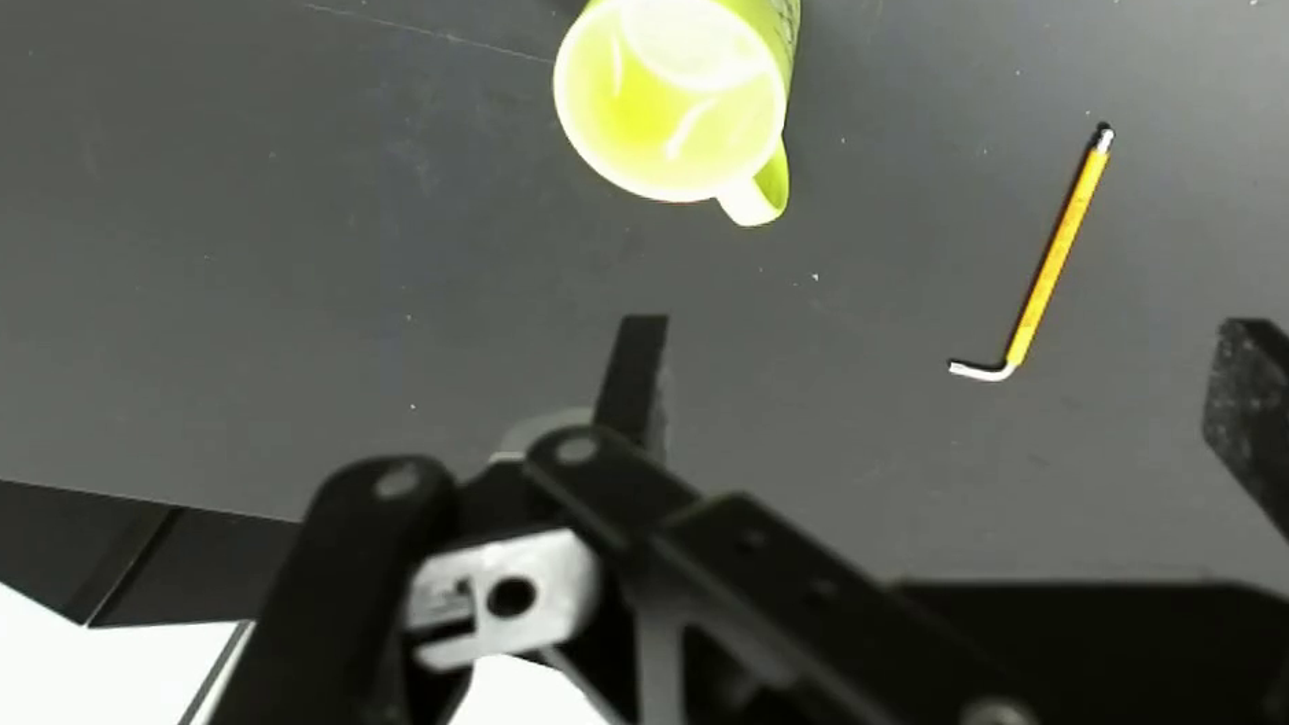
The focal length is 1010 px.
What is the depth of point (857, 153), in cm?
48.4
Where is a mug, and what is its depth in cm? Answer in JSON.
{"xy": [677, 50], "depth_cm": 45.1}
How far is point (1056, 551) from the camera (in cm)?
62.7
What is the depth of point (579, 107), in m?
0.38
